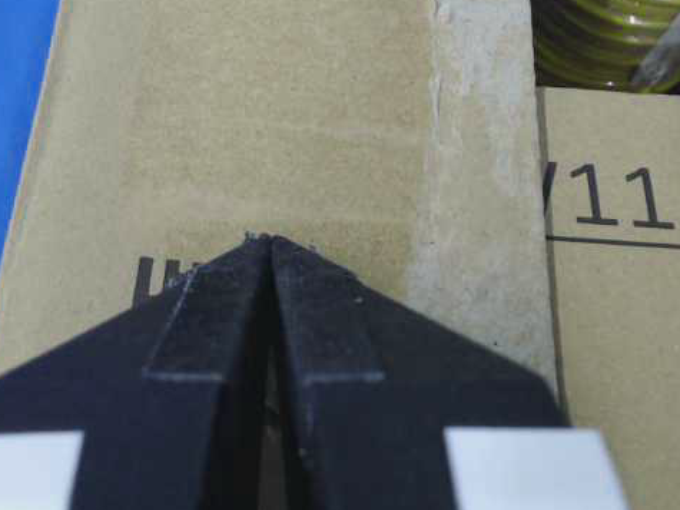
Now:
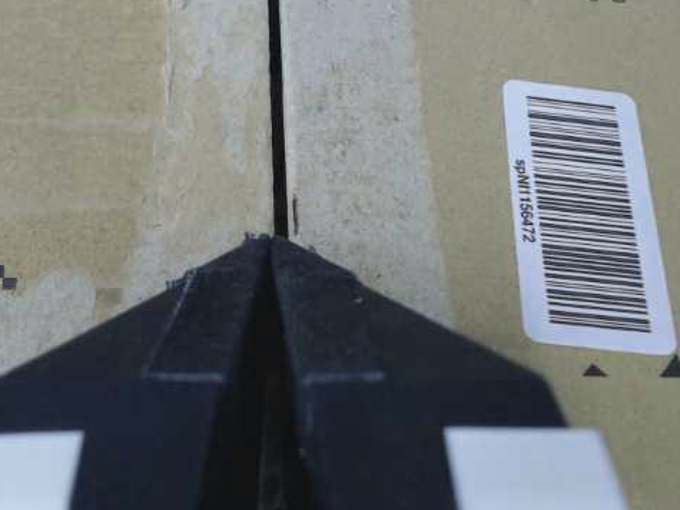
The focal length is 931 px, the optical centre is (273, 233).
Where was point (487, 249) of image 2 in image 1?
out of view
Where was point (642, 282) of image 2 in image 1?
out of view
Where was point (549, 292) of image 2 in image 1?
out of view
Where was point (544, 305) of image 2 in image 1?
out of view
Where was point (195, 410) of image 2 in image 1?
on the gripper
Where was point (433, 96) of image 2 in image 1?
out of view
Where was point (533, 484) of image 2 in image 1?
on the gripper
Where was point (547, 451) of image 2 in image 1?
on the gripper
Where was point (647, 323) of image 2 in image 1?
out of view
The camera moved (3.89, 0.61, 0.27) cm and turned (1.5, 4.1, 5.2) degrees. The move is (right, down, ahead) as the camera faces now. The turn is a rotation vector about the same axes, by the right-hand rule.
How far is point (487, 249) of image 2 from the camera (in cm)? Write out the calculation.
Same point in image 1: out of view, so can't triangulate
Estimated depth ~ 17.4 cm
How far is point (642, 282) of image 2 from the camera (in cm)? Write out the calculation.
Same point in image 1: out of view, so can't triangulate
Estimated depth ~ 17.3 cm
